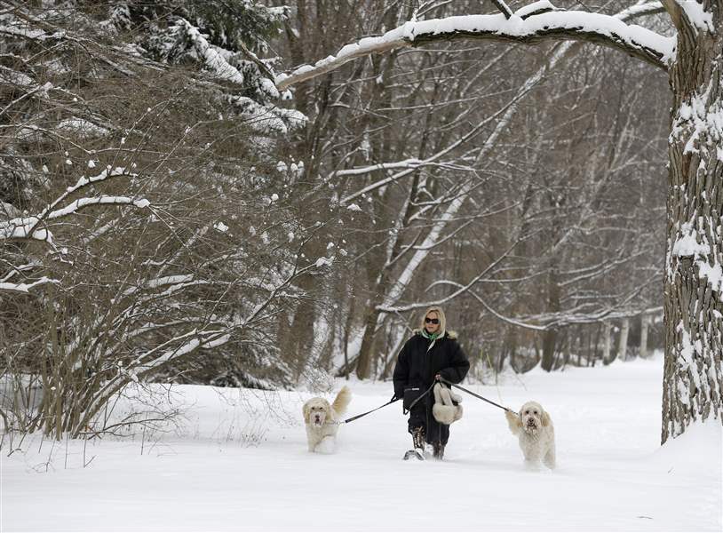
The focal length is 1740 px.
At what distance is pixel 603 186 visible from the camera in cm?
5656

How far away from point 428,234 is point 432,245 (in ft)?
9.49

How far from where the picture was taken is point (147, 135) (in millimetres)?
17547

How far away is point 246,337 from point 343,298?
429 centimetres

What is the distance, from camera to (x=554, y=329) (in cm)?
5459

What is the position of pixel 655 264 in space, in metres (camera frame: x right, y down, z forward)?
(10.53, -0.08, 62.34)

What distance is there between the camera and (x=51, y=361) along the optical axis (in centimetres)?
1864

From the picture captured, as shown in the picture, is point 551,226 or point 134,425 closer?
point 134,425

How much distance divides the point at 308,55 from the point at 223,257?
16139 millimetres

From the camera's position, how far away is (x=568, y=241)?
54875 millimetres

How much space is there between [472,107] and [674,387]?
23543mm

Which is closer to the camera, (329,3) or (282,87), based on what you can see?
(282,87)

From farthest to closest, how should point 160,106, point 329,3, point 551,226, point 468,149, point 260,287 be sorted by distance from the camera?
1. point 551,226
2. point 468,149
3. point 329,3
4. point 260,287
5. point 160,106

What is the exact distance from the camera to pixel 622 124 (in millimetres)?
60156

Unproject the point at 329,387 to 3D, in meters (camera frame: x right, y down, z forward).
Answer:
(-0.48, 1.80, 25.91)

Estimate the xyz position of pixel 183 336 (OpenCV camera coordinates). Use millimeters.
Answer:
(-1988, 778, 19469)

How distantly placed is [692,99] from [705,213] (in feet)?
3.90

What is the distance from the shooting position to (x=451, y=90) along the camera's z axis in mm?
43062

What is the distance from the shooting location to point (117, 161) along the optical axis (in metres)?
16.9

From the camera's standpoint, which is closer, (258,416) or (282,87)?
(282,87)

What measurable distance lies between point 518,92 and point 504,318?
6914 millimetres

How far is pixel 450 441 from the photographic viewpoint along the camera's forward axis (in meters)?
23.7

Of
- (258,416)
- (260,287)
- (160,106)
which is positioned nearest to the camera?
(160,106)
